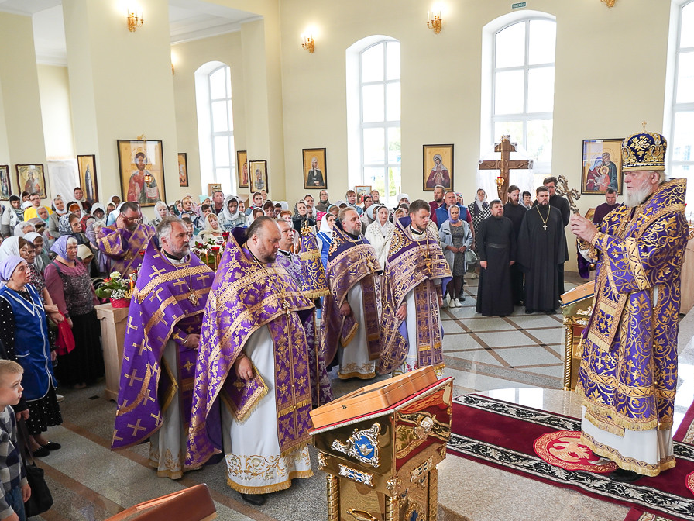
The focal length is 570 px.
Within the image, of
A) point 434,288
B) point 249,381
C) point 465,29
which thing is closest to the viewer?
point 249,381

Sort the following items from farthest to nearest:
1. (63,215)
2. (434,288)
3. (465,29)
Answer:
1. (465,29)
2. (63,215)
3. (434,288)

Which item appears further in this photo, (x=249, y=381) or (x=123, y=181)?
(x=123, y=181)

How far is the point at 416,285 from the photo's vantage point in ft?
17.1

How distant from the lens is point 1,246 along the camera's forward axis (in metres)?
4.95

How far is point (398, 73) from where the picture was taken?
45.9 ft

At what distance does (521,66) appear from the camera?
12134mm

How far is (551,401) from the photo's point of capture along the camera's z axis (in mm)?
4889

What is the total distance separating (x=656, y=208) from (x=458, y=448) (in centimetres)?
212

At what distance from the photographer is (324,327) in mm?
5543

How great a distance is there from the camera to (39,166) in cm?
1351

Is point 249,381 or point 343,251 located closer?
point 249,381

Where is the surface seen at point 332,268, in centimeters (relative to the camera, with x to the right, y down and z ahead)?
(-14, 8, 549)

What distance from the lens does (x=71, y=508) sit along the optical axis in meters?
3.65

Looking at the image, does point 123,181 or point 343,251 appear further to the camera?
point 123,181

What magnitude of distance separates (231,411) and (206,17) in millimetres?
14382

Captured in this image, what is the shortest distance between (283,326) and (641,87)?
31.2 feet

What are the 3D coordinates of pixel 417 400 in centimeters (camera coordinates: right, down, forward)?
(29, 57, 232)

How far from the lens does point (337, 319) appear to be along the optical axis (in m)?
5.57

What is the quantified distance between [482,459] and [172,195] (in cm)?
1002

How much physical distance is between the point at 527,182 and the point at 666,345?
8.76 m

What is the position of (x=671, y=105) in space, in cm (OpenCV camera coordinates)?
(614, -292, 1063)

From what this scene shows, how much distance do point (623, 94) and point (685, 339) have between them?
567 centimetres
